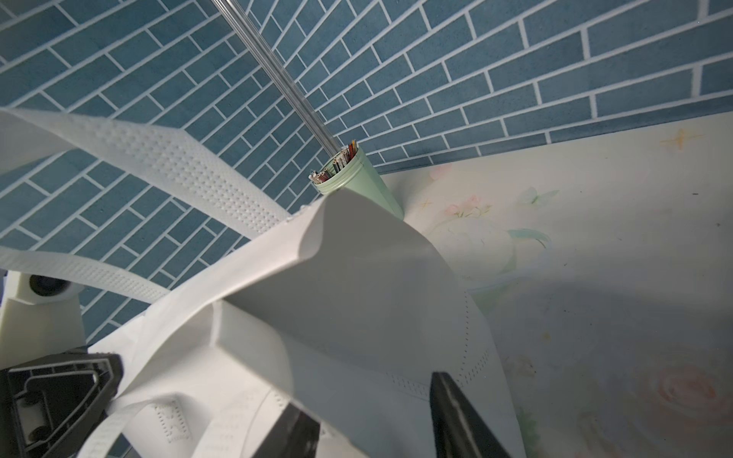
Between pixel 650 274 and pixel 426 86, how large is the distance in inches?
16.99

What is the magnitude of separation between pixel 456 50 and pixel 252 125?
53.0 centimetres

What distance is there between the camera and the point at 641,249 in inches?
9.89

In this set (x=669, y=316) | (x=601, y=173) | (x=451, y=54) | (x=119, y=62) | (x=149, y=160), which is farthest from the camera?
(x=119, y=62)

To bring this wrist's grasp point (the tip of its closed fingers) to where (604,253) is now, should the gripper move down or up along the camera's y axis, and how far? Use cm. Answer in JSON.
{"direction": "up", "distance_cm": 3.5}

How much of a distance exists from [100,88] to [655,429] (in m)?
0.901

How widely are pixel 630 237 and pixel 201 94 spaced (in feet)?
2.695

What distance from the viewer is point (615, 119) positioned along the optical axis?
1.209 feet

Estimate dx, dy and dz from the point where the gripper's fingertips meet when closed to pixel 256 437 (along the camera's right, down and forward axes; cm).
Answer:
(-4.6, 2.4, 0.7)

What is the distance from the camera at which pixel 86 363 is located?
169mm

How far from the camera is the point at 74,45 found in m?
0.488

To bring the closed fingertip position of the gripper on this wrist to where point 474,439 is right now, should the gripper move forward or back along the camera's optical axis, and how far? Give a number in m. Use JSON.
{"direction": "back", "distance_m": 0.032}

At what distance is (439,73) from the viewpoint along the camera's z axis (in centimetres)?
46.7

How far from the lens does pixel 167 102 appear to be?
0.576 metres

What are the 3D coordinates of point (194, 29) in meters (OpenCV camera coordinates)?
(-0.411, -0.452, 0.601)

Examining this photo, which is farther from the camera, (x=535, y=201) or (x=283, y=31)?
(x=283, y=31)

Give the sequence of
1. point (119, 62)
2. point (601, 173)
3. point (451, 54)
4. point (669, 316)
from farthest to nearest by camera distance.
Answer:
point (119, 62) → point (451, 54) → point (601, 173) → point (669, 316)

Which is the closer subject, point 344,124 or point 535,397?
point 535,397

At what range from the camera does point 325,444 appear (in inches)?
3.28

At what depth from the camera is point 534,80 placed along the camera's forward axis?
392 mm

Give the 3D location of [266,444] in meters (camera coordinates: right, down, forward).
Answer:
(-0.027, 0.050, 0.067)

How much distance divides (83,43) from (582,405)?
909 millimetres

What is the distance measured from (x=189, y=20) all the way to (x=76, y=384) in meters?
0.736

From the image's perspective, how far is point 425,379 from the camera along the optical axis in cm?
15.4

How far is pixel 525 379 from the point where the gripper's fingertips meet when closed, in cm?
21.5

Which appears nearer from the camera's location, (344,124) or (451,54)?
(451,54)

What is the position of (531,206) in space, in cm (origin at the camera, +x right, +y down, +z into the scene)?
(22.8, -4.1, 36.3)
